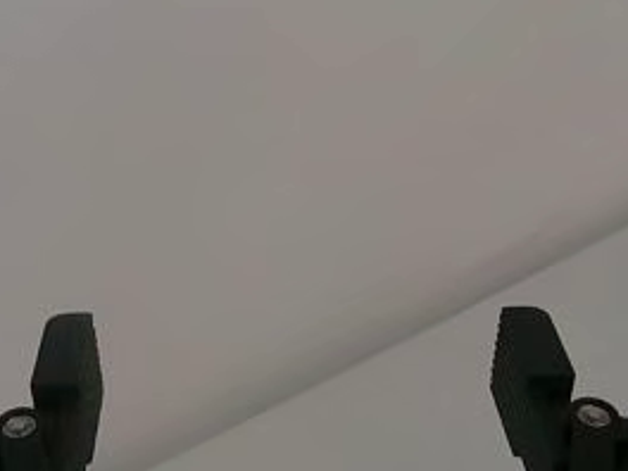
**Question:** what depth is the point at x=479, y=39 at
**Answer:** 38.8 cm

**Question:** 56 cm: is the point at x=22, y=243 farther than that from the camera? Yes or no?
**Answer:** no

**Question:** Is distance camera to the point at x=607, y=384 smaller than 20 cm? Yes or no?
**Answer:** no

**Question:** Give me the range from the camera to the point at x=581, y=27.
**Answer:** 40.5 cm

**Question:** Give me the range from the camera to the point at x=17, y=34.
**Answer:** 32.7 cm

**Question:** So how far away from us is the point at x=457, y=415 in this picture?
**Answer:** 35.0 cm

